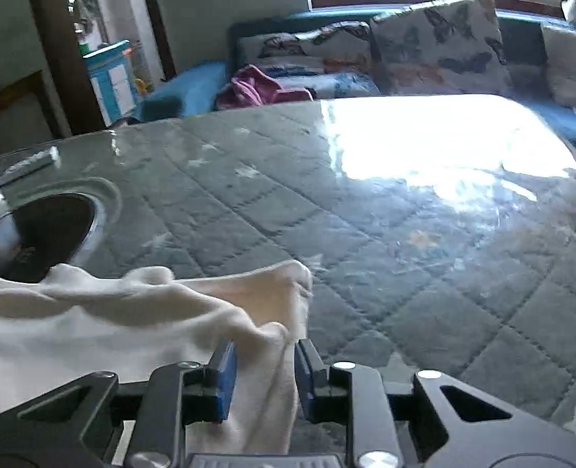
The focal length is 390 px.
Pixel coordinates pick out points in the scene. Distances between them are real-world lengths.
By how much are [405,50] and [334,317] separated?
1.65m

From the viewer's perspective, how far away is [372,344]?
193 mm

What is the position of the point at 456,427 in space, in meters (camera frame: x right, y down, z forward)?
(0.033, 0.036, 0.063)

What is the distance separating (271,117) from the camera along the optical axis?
0.49 meters

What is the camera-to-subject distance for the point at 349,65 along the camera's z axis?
1600 mm

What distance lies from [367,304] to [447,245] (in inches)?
3.02

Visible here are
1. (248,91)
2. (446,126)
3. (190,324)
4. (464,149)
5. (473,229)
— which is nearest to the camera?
(190,324)

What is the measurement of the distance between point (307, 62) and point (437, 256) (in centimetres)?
155.7

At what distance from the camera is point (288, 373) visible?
0.500 feet

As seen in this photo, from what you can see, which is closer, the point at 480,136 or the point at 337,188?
the point at 337,188

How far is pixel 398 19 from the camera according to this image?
1.50 metres

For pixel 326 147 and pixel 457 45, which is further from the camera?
pixel 457 45

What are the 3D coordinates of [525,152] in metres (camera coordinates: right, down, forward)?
(0.244, -0.086, 0.342)

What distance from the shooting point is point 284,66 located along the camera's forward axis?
5.232ft

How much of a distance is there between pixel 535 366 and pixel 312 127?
1.166 ft

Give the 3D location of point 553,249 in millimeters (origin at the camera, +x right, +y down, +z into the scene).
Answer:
(185, 8, 227)

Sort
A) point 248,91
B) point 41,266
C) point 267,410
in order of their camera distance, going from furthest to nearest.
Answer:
point 248,91
point 41,266
point 267,410

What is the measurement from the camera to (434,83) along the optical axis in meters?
1.53

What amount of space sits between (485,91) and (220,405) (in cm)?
179.5

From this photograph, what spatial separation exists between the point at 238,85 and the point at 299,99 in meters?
0.25

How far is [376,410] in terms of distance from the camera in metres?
0.07

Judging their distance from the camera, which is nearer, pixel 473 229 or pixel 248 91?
pixel 473 229

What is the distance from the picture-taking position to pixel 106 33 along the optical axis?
336.1cm
